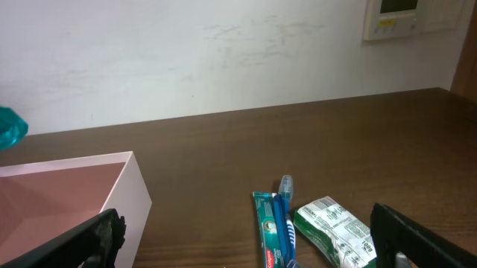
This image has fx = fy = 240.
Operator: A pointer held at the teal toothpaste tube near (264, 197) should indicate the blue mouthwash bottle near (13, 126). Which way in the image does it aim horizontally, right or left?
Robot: Left
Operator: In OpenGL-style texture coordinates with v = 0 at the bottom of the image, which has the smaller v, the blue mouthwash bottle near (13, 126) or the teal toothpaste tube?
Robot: The teal toothpaste tube
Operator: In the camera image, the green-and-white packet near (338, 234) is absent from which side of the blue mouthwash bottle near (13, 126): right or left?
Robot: Left
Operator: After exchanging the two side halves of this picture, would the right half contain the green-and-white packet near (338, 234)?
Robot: No
